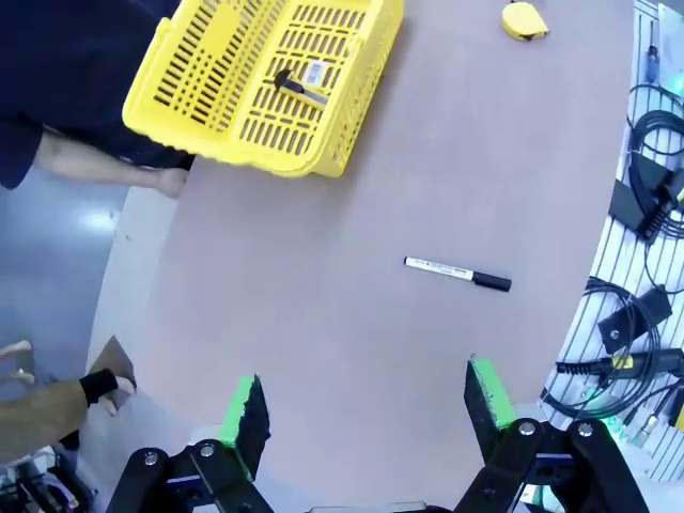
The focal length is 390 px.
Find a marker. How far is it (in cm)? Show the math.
Position in the image: (485, 280)
Opposite edges: (404, 260), (510, 286)
Size in pixels = sqrt((510 - 404)**2 + (286 - 260)**2) = 109 px
Actual size ~ 13.8 cm
Distance from the camera = focal length * actual size / size in pixels = 390 * 13.8 / 109 = 49.4 cm
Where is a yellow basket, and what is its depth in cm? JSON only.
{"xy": [205, 98], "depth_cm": 47.2}
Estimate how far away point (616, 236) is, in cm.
54.0
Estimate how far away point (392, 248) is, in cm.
49.2
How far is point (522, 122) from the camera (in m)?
0.452
